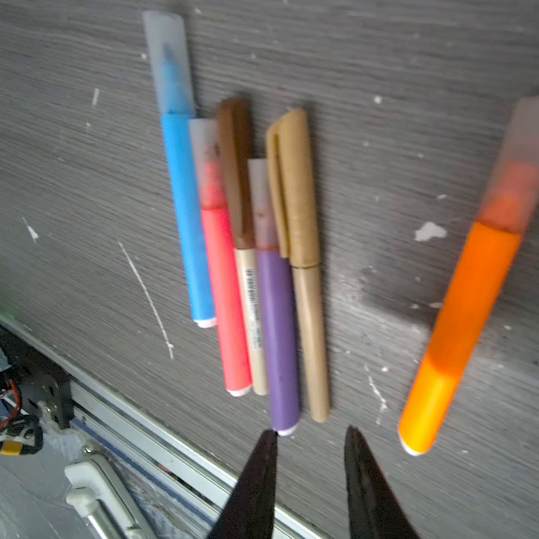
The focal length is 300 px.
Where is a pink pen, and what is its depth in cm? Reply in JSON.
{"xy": [202, 128], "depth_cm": 12.8}
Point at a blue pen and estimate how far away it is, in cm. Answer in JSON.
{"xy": [163, 25], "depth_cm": 12.3}
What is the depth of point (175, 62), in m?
0.13
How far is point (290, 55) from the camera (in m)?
0.12
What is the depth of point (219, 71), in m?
0.13
